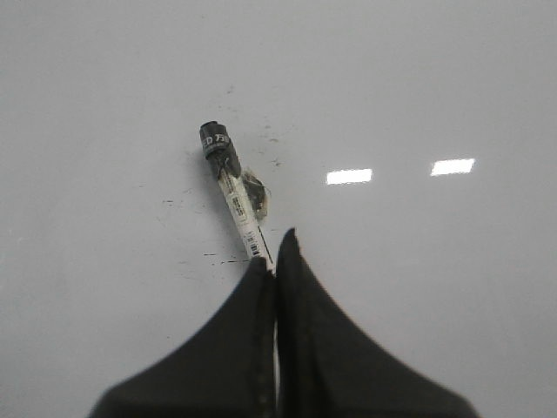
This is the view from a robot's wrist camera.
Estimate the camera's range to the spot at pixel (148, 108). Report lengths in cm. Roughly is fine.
32 cm
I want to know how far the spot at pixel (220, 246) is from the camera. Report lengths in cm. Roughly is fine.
31 cm
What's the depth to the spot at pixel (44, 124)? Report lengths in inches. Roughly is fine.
13 in
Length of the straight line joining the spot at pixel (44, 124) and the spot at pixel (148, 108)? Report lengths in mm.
78 mm
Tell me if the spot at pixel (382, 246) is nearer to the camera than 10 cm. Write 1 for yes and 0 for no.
0
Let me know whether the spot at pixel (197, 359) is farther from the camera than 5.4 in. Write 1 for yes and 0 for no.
0
